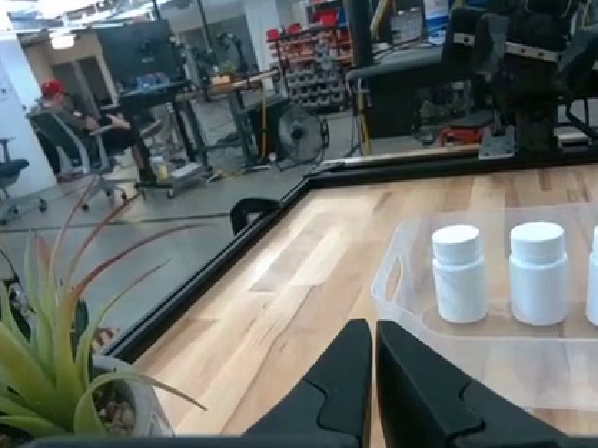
Need to know how long the bottle @ (537, 238) is before moving on. Measure in cm. Round it. Format: JSON
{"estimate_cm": 8}
Between the bottle @ (537, 238) and the plant @ (32, 388), which is further from where the shot was taken? Format: JSON
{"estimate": "bottle"}
